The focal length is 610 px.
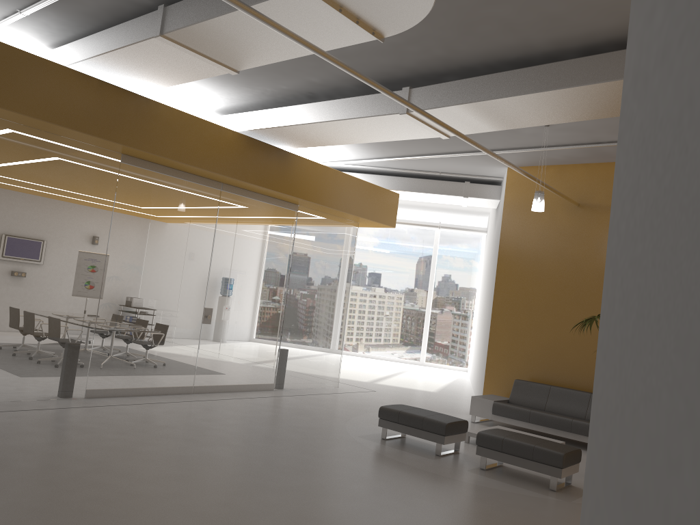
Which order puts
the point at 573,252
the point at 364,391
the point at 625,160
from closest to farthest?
the point at 625,160 → the point at 573,252 → the point at 364,391

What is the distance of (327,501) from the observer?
16.7 feet

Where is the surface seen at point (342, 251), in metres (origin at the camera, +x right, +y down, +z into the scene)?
(-0.15, -0.21, 11.77)

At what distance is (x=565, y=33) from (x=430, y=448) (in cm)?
497

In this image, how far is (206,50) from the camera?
6.36 metres

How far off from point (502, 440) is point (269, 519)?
3141mm

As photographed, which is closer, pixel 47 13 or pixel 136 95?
pixel 47 13

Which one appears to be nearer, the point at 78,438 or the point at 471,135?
the point at 78,438

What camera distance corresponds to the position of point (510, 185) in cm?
1105

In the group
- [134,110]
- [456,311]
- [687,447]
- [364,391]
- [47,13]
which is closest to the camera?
[687,447]

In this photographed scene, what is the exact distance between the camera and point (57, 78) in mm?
6985

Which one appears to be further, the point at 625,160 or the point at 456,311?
the point at 456,311

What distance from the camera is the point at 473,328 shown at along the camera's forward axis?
1824cm

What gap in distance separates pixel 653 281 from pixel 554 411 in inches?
309

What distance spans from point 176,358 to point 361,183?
4.65 meters

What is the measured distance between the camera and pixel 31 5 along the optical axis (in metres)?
6.69

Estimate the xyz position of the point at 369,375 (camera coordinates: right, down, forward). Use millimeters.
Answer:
(468, 2719, 14569)

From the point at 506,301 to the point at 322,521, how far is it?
6.99 m

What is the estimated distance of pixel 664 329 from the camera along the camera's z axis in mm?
2096

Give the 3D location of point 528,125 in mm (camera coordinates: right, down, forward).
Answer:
(2127, -1637, 7241)

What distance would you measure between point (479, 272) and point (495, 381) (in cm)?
801

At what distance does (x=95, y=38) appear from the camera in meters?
7.00

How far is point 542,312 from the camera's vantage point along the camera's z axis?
1037 cm
